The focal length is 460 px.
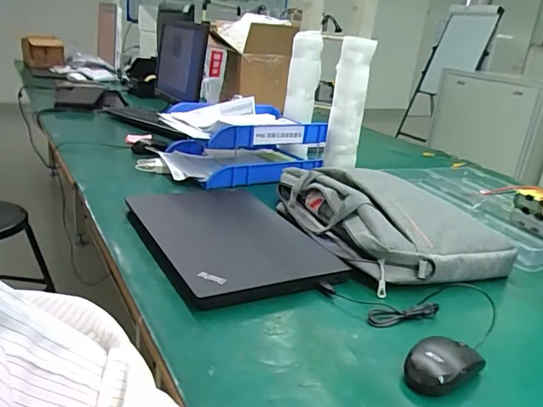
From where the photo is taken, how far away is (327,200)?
2.865ft

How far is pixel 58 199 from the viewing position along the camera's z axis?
249.0 cm

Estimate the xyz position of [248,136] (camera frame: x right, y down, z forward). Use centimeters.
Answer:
(-5.2, -15.2, 104.6)

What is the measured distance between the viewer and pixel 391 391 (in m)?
0.51

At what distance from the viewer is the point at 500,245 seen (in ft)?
2.62

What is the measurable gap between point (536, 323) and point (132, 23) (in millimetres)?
2249

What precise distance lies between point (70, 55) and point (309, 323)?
216.5cm

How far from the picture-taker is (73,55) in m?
2.27

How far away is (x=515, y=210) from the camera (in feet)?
3.55

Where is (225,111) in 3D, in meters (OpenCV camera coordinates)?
(-0.122, -0.246, 1.240)

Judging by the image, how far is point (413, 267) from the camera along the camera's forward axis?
718mm

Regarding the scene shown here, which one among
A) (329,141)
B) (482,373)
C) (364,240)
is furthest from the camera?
(329,141)

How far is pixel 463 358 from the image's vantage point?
0.54m

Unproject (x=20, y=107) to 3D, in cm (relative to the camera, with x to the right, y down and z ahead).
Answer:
(-125.7, -47.7, 231.8)

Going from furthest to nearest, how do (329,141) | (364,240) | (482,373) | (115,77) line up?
(115,77), (329,141), (364,240), (482,373)

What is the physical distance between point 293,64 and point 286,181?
0.42 metres

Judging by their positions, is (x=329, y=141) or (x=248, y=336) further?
(x=329, y=141)

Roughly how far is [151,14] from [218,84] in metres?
0.89

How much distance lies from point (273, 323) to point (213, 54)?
1058 millimetres

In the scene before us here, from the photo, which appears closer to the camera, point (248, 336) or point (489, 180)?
point (248, 336)

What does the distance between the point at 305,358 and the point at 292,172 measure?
20.32 inches

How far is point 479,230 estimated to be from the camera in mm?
814
